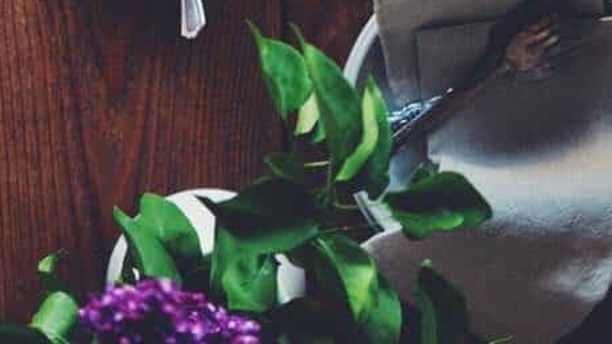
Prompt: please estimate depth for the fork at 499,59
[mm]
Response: 1320 mm

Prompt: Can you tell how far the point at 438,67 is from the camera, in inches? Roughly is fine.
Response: 52 in

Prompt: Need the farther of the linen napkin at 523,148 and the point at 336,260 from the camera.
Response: the linen napkin at 523,148

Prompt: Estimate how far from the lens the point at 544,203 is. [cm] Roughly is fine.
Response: 132 cm

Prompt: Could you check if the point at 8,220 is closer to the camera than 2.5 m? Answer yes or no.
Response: yes

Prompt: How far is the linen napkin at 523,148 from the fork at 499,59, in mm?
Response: 62 mm

